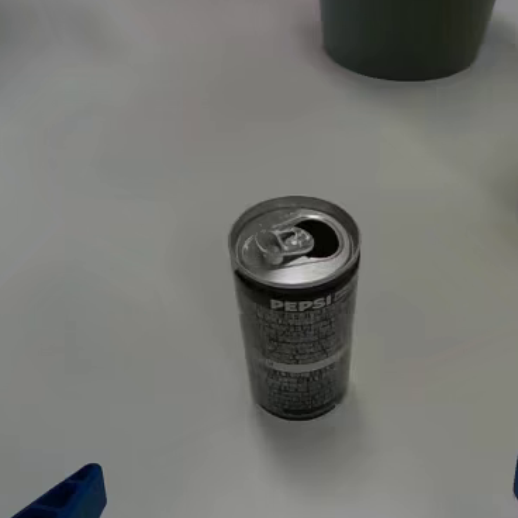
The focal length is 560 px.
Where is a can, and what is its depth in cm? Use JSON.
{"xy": [294, 275], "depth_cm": 20.5}
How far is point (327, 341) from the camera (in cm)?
23.1
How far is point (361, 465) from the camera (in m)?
0.26
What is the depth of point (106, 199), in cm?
38.2
